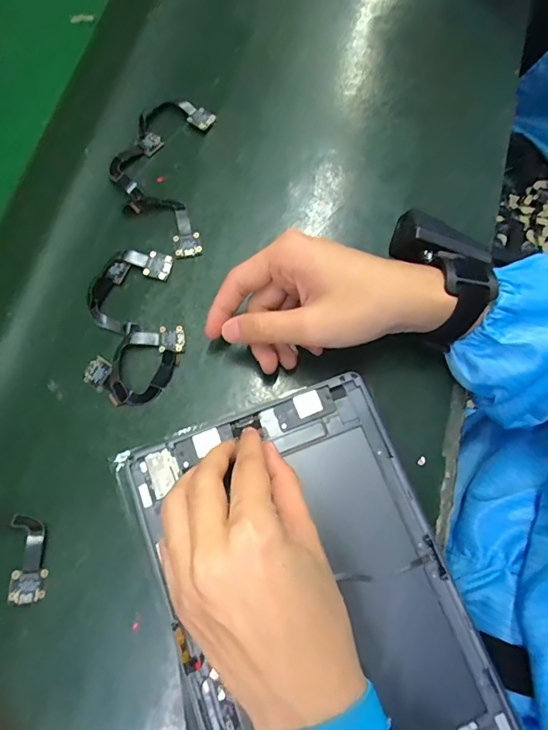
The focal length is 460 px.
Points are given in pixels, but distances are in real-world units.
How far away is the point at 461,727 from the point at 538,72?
0.767m

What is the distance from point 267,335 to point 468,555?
26.0 cm

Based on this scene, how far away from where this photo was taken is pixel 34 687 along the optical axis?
0.970 ft

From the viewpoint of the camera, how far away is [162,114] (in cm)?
39.4

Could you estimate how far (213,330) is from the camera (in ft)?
1.050

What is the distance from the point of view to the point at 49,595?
305 millimetres

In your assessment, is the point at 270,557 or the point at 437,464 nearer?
the point at 270,557

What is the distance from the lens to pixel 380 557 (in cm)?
30.6

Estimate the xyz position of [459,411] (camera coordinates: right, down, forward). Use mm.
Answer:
(136, 34, 335)

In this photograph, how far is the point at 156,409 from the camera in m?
0.336

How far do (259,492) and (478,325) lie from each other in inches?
7.08

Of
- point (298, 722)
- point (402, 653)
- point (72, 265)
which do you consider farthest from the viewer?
point (72, 265)

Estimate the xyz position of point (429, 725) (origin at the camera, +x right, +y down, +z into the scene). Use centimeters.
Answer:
(9.0, 20.8, 26.4)

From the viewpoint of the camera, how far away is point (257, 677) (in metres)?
0.205

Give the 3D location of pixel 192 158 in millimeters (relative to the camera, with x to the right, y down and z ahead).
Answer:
(-71, -179, 395)

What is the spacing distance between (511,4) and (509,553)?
53.5 cm

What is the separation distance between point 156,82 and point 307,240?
274mm

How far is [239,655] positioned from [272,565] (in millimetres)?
44

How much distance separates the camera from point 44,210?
14.78 inches

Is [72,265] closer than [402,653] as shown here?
No

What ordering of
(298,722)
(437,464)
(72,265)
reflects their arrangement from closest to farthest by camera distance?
(298,722) < (437,464) < (72,265)

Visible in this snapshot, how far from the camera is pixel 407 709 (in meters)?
0.267

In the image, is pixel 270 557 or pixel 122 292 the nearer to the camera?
pixel 270 557
